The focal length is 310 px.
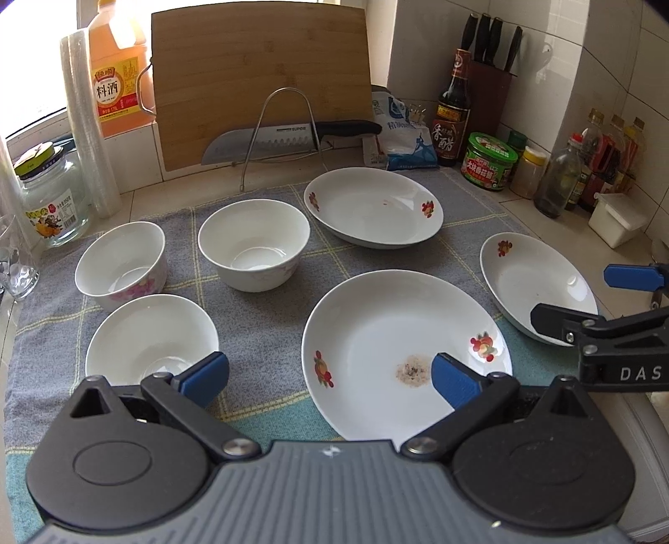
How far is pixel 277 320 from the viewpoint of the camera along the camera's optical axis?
0.960 feet

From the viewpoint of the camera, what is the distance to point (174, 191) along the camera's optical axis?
45.0cm

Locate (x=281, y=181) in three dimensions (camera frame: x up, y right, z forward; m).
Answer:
(0.157, -0.078, 0.475)

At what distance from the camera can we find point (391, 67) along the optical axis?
50.0 centimetres

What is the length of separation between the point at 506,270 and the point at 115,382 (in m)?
0.443

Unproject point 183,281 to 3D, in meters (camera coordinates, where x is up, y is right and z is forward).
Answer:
(-0.001, -0.162, 0.317)

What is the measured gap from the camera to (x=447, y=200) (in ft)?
1.561

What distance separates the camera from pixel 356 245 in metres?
0.377

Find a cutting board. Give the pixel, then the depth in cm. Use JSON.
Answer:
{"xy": [259, 84], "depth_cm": 39.0}

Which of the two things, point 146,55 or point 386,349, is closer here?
point 386,349

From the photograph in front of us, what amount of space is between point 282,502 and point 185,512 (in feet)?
0.058

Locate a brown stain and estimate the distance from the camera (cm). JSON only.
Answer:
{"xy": [414, 372], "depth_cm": 25.8}

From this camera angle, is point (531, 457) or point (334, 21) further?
point (334, 21)

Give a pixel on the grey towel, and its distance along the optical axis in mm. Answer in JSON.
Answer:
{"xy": [268, 318], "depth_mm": 294}

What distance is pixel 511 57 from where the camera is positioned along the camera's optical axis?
43.0 centimetres

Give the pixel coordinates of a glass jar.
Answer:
[50, 201]

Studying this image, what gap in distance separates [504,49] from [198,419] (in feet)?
2.542

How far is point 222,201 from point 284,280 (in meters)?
0.197

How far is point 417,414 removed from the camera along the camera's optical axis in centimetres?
23.1

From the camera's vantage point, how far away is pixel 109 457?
47 mm

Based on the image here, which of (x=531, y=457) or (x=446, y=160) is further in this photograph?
(x=446, y=160)

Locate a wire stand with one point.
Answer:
[312,120]
